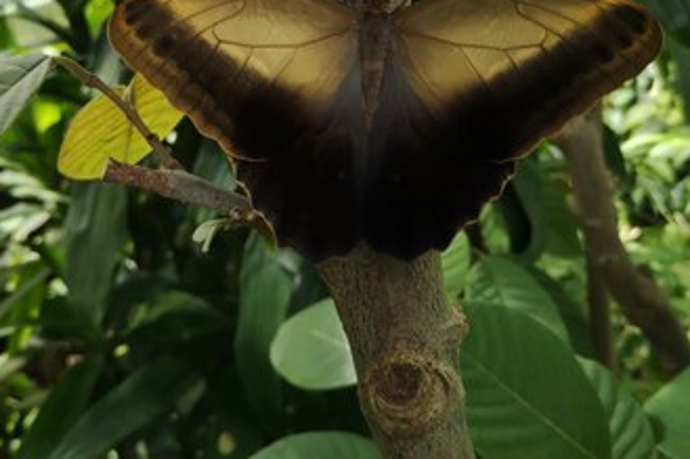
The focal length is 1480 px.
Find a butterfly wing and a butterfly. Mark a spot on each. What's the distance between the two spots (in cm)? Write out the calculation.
Butterfly wing: pixel (487, 97), depth ≈ 32.6 cm
Butterfly: pixel (378, 95), depth ≈ 32.6 cm
Offset in the image plane ≈ 2.4 cm
Depth offset = 32.6 - 32.6 = 0.0 cm
Distance = √(offset in the image plane² + depth offset²) = √(2.4² + 0.0²) = 2.4 cm
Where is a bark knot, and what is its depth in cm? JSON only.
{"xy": [410, 392], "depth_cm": 32.2}
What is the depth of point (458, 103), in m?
0.326
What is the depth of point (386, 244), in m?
0.314
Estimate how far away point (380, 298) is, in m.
0.325
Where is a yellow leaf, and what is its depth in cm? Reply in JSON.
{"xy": [114, 133], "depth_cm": 39.0}
